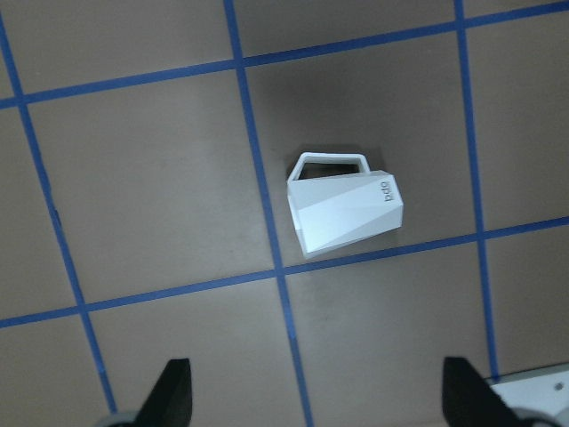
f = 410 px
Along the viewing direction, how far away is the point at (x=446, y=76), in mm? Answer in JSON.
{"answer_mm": 451}
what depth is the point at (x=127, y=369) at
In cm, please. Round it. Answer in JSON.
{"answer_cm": 50}
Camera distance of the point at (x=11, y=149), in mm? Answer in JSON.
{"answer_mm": 446}
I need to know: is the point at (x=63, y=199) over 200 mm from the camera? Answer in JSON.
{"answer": true}
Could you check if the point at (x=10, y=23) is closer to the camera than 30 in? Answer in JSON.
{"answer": true}
